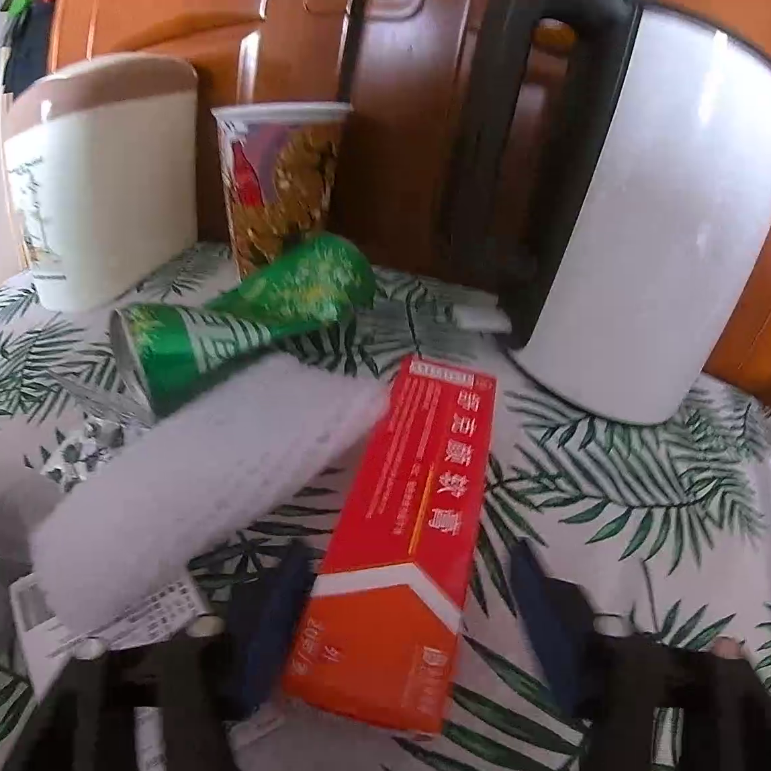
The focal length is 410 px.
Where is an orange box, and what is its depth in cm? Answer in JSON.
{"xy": [378, 632], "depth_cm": 9.5}
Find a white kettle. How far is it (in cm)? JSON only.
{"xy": [665, 163], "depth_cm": 12.3}
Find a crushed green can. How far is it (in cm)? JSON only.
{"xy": [173, 350], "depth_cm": 14.1}
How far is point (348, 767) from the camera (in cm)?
9.2
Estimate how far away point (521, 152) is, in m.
0.225
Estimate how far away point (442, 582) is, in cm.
10.7
